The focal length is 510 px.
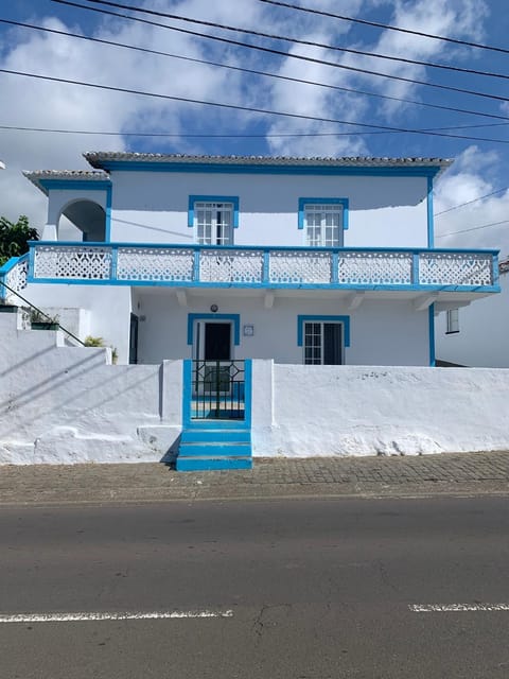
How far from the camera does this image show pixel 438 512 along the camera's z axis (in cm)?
654

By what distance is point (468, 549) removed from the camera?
5.06 metres

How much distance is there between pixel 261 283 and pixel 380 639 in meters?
10.2

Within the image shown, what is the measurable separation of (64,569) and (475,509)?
501 centimetres

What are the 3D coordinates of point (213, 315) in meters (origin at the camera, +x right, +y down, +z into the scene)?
(-1.12, -0.65, 14.08)

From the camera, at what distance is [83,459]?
30.8 ft

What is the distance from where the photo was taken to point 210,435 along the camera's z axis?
9.40 metres

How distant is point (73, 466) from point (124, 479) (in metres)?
1.40

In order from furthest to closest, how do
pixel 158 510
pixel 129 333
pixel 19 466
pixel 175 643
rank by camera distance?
pixel 129 333 > pixel 19 466 > pixel 158 510 > pixel 175 643

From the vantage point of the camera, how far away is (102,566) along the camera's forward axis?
4727 mm

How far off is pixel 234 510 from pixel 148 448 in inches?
127

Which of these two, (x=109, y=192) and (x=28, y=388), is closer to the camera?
(x=28, y=388)

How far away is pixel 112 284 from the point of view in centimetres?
1273

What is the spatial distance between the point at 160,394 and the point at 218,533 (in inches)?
168

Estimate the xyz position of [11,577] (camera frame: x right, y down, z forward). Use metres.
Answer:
(-2.11, 2.07, 4.47)

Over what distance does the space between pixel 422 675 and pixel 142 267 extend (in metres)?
11.3

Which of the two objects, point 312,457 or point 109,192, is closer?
point 312,457

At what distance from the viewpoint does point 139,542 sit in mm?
5418

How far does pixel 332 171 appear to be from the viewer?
572 inches

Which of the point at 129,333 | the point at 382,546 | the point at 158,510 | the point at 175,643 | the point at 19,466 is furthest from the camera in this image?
the point at 129,333

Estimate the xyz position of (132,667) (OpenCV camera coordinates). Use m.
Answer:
(-0.72, 1.94, 3.04)

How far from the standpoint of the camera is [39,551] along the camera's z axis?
5.17m

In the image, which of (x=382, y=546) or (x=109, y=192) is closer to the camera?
(x=382, y=546)
